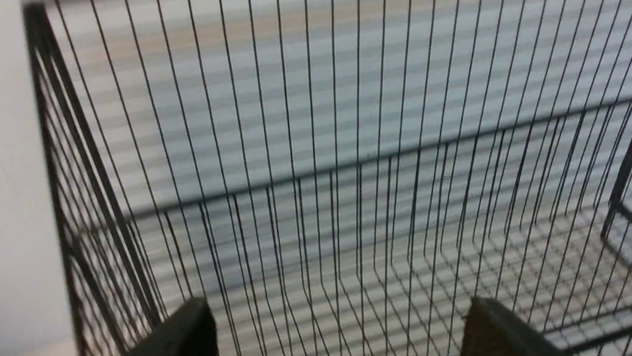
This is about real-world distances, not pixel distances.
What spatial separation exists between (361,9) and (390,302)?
0.254m

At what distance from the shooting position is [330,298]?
47.5 centimetres

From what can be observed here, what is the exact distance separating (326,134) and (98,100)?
14.1 centimetres

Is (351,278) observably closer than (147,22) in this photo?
No

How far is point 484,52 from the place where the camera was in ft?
1.226

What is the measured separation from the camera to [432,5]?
1.116ft

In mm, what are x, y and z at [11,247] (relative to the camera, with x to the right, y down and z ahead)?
(-186, 42, 341)

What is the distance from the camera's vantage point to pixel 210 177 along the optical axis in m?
0.363

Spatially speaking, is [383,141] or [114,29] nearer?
[114,29]

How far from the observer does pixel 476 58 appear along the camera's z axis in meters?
0.375

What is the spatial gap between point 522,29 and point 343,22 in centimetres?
13.1

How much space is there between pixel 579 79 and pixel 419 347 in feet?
0.787

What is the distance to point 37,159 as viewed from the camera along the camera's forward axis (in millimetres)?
315

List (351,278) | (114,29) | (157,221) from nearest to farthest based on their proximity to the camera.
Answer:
1. (114,29)
2. (157,221)
3. (351,278)

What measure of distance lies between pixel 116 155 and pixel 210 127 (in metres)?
0.057

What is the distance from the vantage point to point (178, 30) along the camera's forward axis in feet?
0.982

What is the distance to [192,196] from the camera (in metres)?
0.366

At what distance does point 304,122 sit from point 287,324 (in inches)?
7.02

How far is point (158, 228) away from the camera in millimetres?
373

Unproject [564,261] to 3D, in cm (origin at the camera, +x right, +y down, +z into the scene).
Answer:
(22.7, 7.6, 49.7)

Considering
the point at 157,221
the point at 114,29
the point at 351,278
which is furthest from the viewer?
the point at 351,278

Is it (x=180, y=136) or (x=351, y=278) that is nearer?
(x=180, y=136)

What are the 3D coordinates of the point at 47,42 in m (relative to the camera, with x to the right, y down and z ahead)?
(-0.132, -0.066, 0.278)
